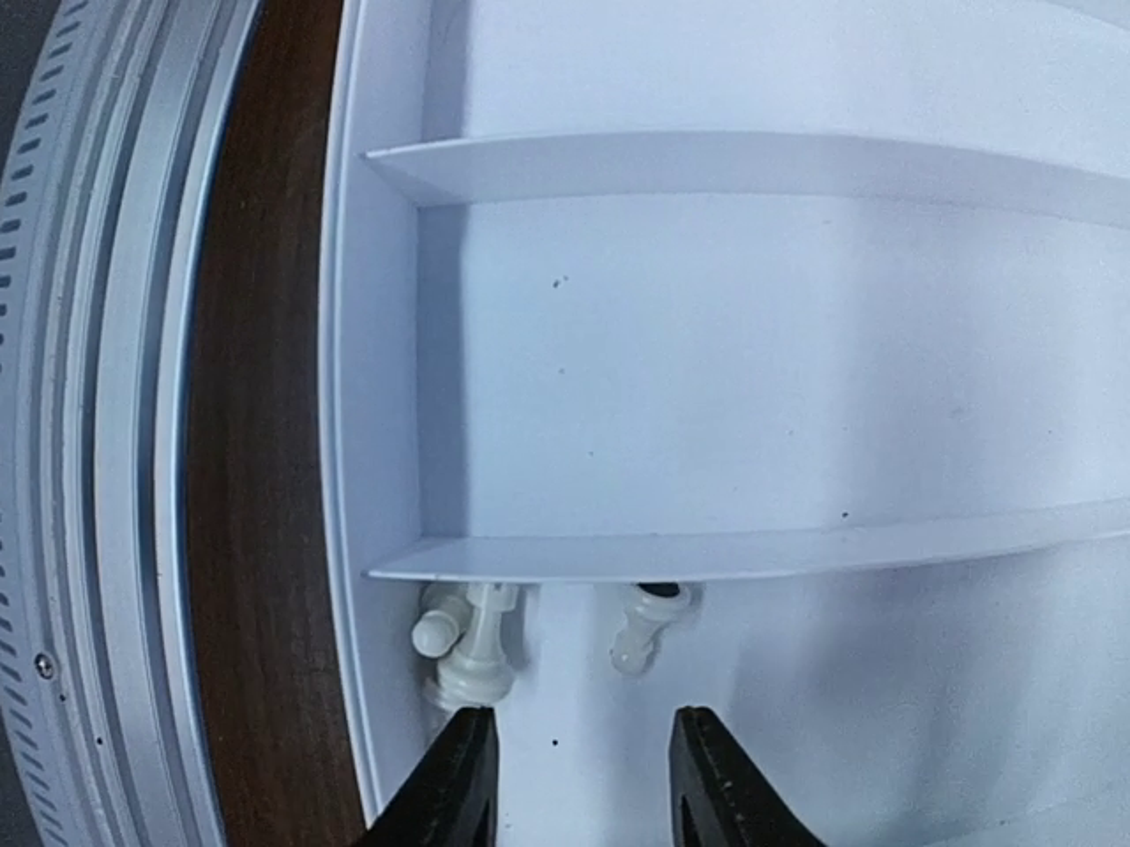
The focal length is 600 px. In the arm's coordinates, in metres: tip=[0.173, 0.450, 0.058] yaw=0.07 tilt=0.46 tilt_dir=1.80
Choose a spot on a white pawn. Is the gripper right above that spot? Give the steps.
White pawn: pixel (654, 604)
Going straight down, the gripper lands at: (595, 662)
Gap right in the picture: about 0.013 m
Gap up in the picture: about 0.015 m
Picture right, in the arm's axes = (cos(yaw), sin(yaw)) = (cos(0.07), sin(0.07)) = (0.998, 0.070)
Picture up, in the arm's axes = (-sin(yaw), cos(yaw)) = (-0.070, 0.998)
Move = gap right * picture right + gap up * picture up = 0.013 * (0.998, 0.070) + 0.015 * (-0.070, 0.998) = (0.012, 0.016) m
Goal = tip + move = (0.173, 0.450) + (0.012, 0.016) = (0.185, 0.466) m
Distance to move = sqrt(0.012^2 + 0.016^2) = 0.02000 m
Lined up (within 0.02 m)? 0.02000 >= 0.02, so no
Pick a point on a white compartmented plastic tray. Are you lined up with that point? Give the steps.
White compartmented plastic tray: pixel (724, 290)
Going straight down, the gripper lands at: (595, 662)
Gap right in the picture: about 0.030 m
Gap up in the picture: about 0.084 m
Picture right, in the arm's axes = (cos(yaw), sin(yaw)) = (cos(0.07), sin(0.07)) = (0.998, 0.070)
Picture up, in the arm's axes = (-sin(yaw), cos(yaw)) = (-0.070, 0.998)
Move = gap right * picture right + gap up * picture up = 0.030 * (0.998, 0.070) + 0.084 * (-0.070, 0.998) = (0.024, 0.086) m
Goal = tip + move = (0.173, 0.450) + (0.024, 0.086) = (0.197, 0.536) m
Distance to move = sqrt(0.024^2 + 0.086^2) = 0.089 m
Lined up (within 0.02 m)? 0.089 >= 0.02, so no
